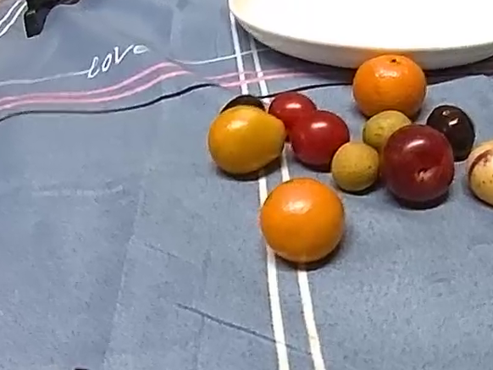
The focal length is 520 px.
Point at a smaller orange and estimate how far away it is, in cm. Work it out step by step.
Position in the image: (301, 220)
Edges: (302, 177), (302, 267)
Size in the image = 267 − 177 = 90 px
Physical size ≈ 3.9 cm
Depth = focal length × physical size / size in the image = 520 × 3.9 / 90 = 22.5 cm
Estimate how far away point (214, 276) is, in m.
0.228
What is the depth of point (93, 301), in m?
0.219
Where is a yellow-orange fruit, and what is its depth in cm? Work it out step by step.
Position in the image: (244, 141)
Edges: (210, 124), (278, 158)
Size in the image = √((278 − 210)² + (158 − 124)²) = 76 px
Physical size ≈ 4.1 cm
Depth = focal length × physical size / size in the image = 520 × 4.1 / 76 = 28.1 cm
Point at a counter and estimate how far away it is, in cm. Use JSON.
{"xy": [64, 279], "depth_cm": 23.0}
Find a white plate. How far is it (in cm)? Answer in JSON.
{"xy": [378, 13], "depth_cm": 44.5}
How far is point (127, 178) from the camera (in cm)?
28.8
